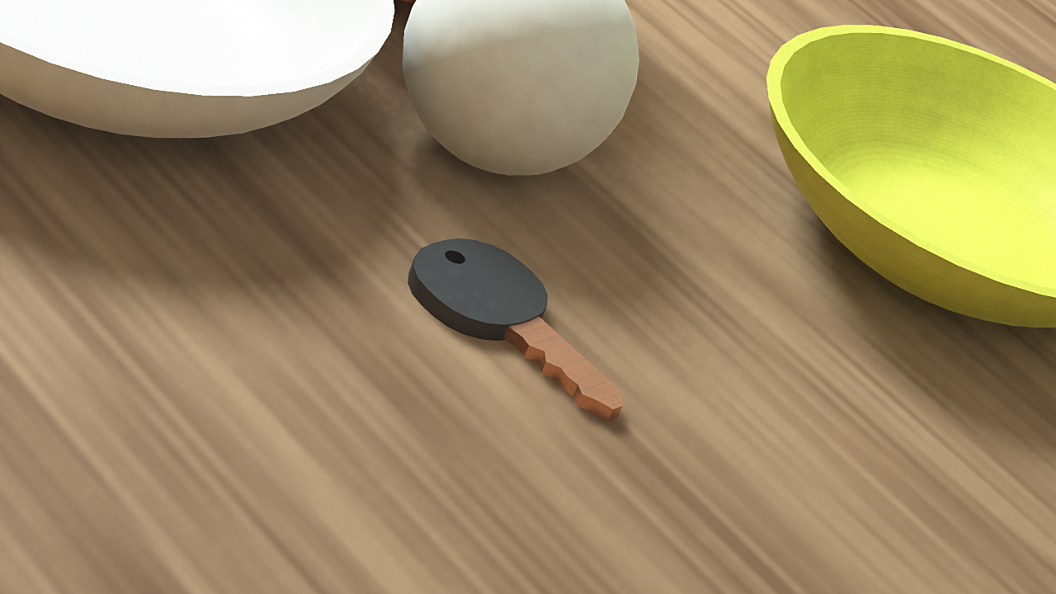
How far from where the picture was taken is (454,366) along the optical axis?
0.437 metres

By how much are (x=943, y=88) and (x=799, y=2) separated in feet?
0.204

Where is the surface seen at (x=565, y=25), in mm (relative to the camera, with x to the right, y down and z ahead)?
(7, -51, 465)

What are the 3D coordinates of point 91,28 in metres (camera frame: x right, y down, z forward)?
(-0.084, -0.052, 0.481)

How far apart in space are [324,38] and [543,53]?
0.049m

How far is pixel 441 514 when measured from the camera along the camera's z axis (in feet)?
1.324

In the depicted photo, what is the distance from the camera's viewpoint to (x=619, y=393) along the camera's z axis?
1.447 ft

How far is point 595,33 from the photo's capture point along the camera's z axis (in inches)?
18.43

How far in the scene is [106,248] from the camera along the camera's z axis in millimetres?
432

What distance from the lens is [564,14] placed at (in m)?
0.466

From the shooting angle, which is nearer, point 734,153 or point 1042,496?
point 1042,496

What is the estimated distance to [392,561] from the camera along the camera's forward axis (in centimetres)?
39.0

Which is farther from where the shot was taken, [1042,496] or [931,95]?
[931,95]

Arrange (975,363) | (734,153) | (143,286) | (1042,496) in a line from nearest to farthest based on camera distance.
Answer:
(143,286), (1042,496), (975,363), (734,153)

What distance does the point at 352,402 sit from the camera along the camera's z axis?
1.377 ft

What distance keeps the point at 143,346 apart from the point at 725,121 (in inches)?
6.83

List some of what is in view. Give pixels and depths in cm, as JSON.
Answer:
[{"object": "bowl", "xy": [926, 164], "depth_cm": 54.7}]

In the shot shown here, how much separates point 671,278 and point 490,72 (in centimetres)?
5.5
